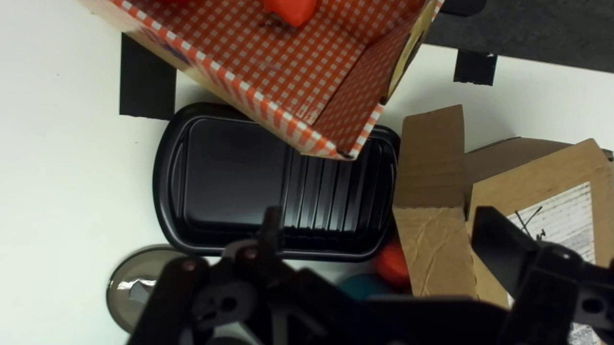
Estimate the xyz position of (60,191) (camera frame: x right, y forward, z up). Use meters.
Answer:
(-0.238, 0.340, -0.018)

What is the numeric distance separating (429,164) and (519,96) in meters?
0.18

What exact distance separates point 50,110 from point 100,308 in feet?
0.69

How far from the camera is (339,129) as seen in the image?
260 mm

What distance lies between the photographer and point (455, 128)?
314 millimetres

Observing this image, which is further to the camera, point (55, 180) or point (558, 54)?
point (558, 54)

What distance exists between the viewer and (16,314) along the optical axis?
1.186 ft

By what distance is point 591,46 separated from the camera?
123.2 cm

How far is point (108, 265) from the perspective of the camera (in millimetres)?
366

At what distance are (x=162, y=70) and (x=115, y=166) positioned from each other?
0.341 ft

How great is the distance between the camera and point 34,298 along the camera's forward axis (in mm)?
361

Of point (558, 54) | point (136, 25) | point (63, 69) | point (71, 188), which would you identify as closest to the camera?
point (136, 25)

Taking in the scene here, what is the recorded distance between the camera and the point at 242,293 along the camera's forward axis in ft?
0.38

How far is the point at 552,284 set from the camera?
92 millimetres

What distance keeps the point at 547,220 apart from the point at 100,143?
408 millimetres

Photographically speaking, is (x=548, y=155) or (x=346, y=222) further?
(x=346, y=222)

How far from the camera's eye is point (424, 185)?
0.30 meters

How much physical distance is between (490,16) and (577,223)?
1070 millimetres

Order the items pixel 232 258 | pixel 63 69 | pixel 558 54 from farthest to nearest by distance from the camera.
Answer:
pixel 558 54 > pixel 63 69 > pixel 232 258

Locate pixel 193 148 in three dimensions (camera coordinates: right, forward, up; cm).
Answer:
(-11.4, 35.0, 2.5)

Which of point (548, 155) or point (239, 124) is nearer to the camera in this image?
point (548, 155)

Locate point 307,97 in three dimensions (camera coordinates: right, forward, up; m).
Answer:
(-0.001, 0.334, 0.072)

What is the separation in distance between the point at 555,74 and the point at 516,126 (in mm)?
72
